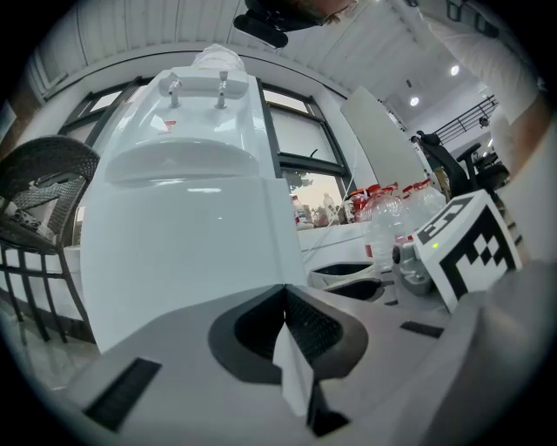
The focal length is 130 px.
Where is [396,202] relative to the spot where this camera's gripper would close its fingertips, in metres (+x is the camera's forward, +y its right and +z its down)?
(0.328, 0.467, -0.129)

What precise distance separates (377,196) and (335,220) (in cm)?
27.7

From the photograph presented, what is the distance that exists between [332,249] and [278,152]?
862 mm

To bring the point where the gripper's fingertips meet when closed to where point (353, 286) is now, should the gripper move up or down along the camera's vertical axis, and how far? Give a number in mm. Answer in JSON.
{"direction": "down", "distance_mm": 28}

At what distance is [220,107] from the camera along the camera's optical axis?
0.233 m

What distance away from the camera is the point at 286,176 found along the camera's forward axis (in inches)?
43.85

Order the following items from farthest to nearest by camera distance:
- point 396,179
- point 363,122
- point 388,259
point 363,122 > point 396,179 > point 388,259

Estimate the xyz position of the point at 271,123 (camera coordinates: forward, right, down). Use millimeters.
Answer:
(1088, -93, -939)

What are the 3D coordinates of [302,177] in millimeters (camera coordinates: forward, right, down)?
(1194, 196, -412)

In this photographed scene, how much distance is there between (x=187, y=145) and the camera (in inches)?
4.71

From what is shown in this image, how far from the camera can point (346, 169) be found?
1.346 metres

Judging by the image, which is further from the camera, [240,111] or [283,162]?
[283,162]

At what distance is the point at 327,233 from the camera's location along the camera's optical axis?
64.6 cm

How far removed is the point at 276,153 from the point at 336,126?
1.076 meters

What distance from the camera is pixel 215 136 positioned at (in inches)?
8.13

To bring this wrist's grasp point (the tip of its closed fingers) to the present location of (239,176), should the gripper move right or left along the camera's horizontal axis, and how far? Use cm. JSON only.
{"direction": "left", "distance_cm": 6.6}

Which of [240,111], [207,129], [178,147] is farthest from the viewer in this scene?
[240,111]

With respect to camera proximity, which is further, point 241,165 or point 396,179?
point 396,179

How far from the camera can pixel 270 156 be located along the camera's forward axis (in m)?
0.212

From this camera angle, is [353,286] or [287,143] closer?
[353,286]

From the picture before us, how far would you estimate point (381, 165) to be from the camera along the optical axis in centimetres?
99.8

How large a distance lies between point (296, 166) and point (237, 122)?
3.187 feet

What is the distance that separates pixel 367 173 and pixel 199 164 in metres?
1.450

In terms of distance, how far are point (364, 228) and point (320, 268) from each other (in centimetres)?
29.2

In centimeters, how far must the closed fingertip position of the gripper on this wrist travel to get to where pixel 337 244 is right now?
62.0

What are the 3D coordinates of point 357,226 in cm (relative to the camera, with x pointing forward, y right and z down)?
(76.8, 48.2, 3.4)

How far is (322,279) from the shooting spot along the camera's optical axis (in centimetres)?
42.9
